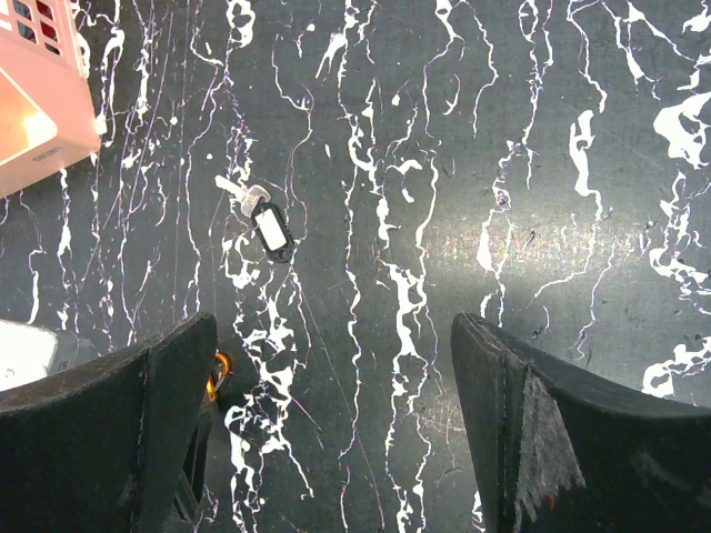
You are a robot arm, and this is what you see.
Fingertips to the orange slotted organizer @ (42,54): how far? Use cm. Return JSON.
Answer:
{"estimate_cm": 37.8}
